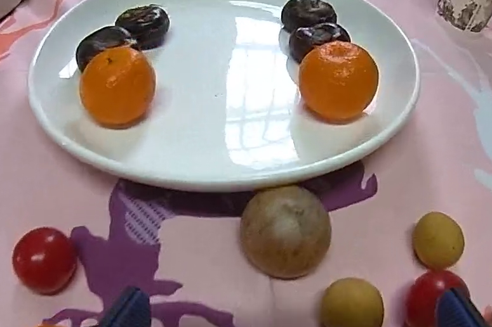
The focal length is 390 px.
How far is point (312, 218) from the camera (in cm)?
16.0
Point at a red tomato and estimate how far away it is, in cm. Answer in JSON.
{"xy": [43, 256], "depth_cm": 14.0}
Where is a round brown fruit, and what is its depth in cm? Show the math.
Position in the image: (286, 224)
Edges: (285, 187), (285, 279)
Span in pixels = 279 − 187 = 92 px
Actual span ≈ 3.9 cm
Distance from the camera = focal length × actual span ÷ span in pixels = 390 × 3.9 ÷ 92 = 16.5 cm
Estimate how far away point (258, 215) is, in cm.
16.1
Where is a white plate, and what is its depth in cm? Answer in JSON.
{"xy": [226, 124], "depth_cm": 22.2}
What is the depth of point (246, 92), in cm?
24.1
